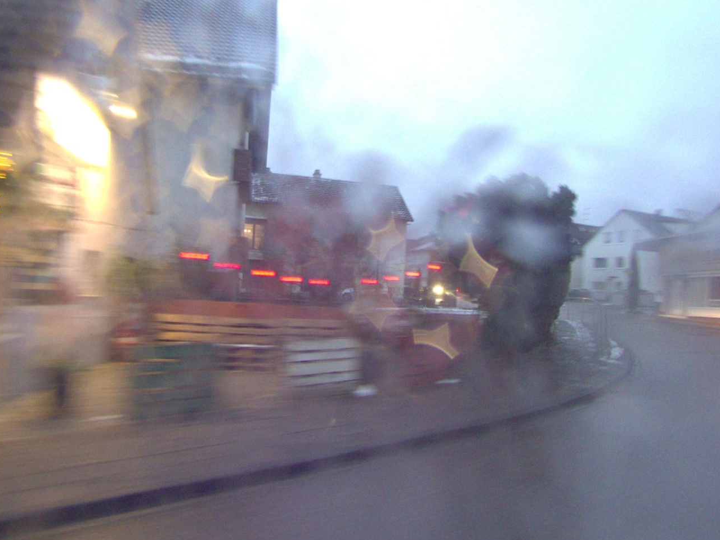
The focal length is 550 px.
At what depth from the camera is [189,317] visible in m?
10.2

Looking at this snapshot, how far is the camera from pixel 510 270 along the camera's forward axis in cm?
1238

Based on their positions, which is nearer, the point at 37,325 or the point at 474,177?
the point at 37,325

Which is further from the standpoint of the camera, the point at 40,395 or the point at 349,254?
the point at 349,254

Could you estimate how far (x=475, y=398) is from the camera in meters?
8.27

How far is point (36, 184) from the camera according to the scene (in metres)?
5.53

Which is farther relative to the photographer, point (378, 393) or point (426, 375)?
point (426, 375)

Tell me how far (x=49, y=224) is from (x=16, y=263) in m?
0.94

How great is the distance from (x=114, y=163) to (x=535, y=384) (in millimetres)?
8251

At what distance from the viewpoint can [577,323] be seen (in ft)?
67.2

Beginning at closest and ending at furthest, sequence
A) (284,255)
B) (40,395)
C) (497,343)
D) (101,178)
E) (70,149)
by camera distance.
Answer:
(40,395) → (70,149) → (101,178) → (497,343) → (284,255)

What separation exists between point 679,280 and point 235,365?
110 ft

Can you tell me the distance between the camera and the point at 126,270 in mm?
9428

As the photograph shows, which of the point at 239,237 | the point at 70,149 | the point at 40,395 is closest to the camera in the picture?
the point at 40,395

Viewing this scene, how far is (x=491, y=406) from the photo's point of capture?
26.0ft

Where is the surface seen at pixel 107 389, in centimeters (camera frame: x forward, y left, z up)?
(735, 350, -160)

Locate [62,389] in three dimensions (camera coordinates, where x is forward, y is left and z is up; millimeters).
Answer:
(5805, 3292, -1272)

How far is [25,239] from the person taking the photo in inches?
236

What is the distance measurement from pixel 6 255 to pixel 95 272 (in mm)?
3215

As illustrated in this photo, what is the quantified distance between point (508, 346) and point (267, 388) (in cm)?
600

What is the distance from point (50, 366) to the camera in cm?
584

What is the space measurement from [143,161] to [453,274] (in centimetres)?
734

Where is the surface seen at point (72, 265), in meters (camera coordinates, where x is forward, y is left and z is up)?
(7.83, 4.25, 0.07)
